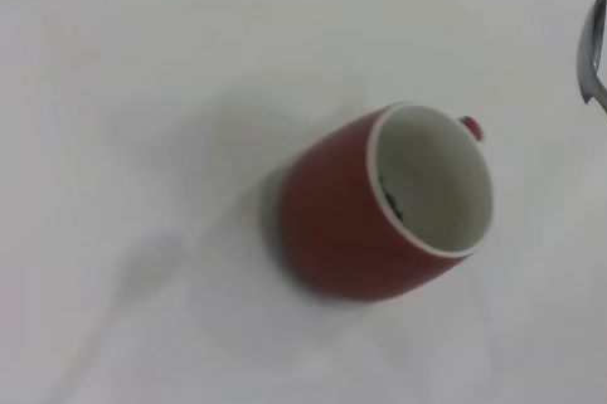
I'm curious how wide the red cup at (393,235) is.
11.0 centimeters
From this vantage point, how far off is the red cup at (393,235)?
34.1 centimeters
